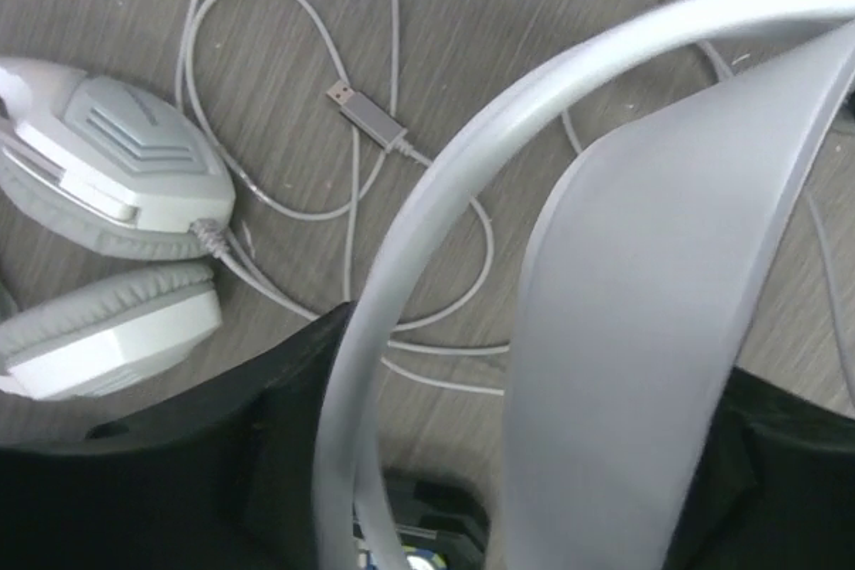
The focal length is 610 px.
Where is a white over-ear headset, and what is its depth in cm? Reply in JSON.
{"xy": [108, 169], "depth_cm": 27.1}
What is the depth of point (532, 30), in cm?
33.0
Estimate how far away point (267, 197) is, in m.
0.36
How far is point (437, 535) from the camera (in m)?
0.33
